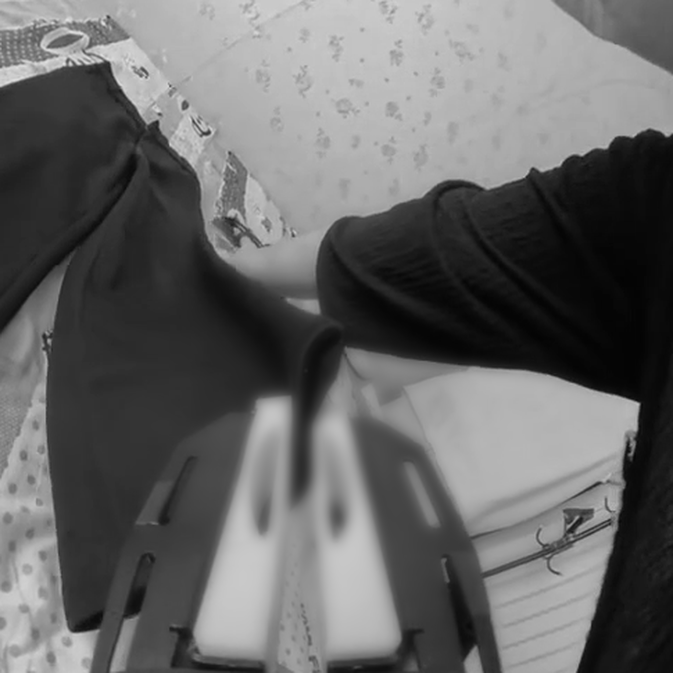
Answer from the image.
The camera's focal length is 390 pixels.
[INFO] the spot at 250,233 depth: 4 feet
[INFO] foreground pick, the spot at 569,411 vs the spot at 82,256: the spot at 82,256
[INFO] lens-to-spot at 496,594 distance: 6 feet
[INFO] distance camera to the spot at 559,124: 5 feet
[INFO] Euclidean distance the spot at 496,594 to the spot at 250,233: 7 feet
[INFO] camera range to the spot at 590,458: 6 feet
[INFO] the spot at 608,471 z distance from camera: 6 feet
